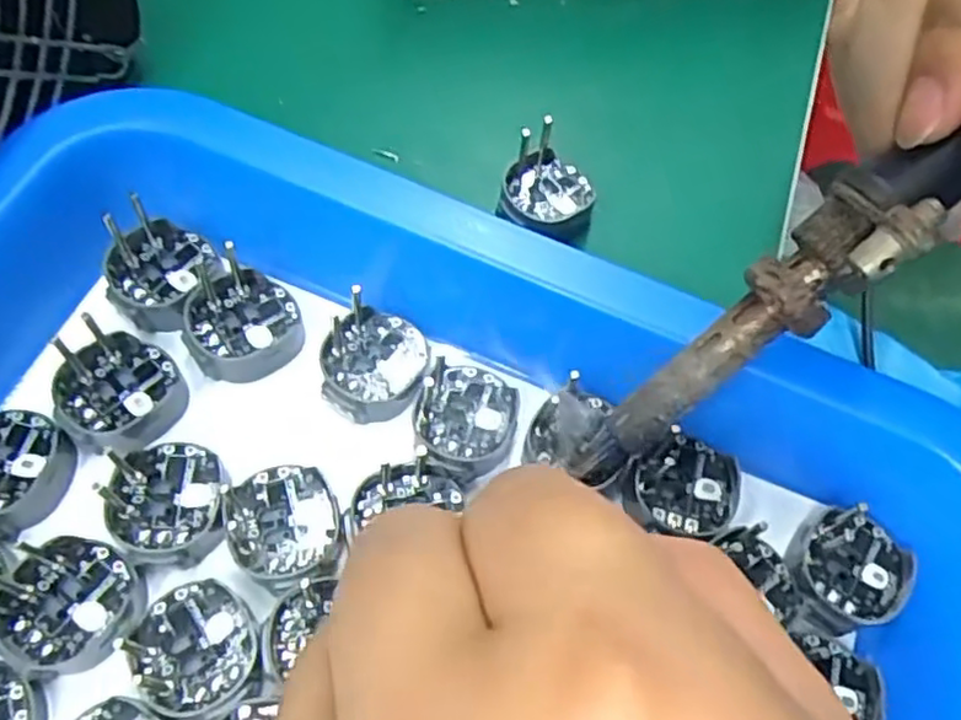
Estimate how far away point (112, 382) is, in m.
0.190
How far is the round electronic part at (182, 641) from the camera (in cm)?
17.2
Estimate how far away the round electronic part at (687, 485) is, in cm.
20.1
